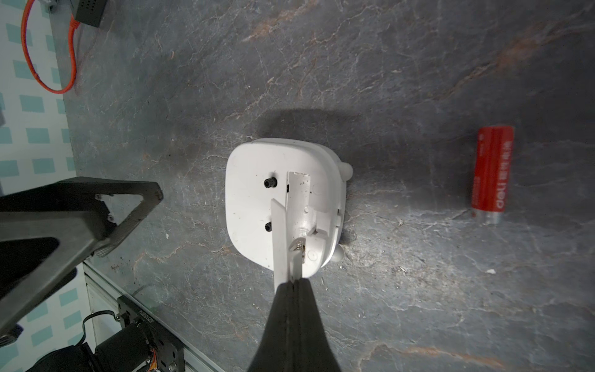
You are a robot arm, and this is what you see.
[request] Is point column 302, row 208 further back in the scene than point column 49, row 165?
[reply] No
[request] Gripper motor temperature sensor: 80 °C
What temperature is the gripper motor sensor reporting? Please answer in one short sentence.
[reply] The gripper motor temperature sensor reports 80 °C.
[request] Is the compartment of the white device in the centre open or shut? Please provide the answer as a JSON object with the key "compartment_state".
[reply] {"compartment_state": "open"}
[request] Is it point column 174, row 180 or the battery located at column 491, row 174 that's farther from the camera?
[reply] Point column 174, row 180
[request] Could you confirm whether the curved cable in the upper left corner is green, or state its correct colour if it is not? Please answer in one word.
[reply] Orange
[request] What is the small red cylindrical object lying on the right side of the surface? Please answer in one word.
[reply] Battery
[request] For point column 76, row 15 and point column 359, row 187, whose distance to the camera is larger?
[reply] Point column 76, row 15
